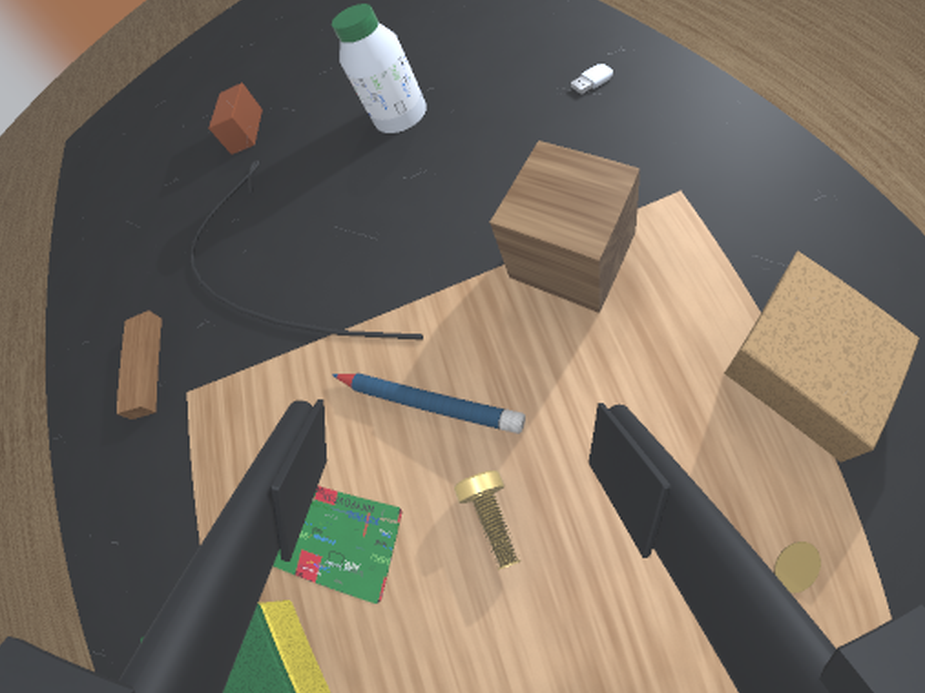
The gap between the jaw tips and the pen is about 13 cm.
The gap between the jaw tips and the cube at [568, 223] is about 13 cm.
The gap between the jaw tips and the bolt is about 11 cm.
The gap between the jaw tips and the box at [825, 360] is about 18 cm.
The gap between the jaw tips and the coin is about 19 cm.
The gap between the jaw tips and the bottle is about 28 cm.
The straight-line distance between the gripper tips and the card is 16 cm.
